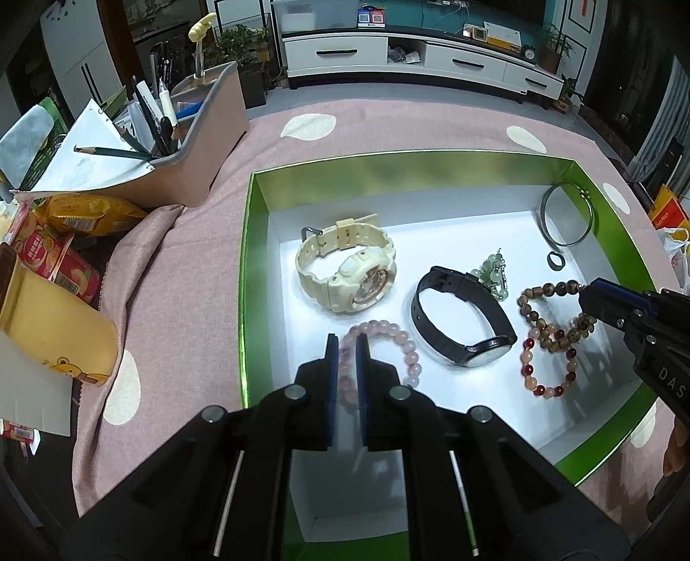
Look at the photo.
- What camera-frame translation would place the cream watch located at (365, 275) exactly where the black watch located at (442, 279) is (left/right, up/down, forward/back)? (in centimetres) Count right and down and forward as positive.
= (5.4, 0.3, 2.7)
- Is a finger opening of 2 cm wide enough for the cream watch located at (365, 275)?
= nope
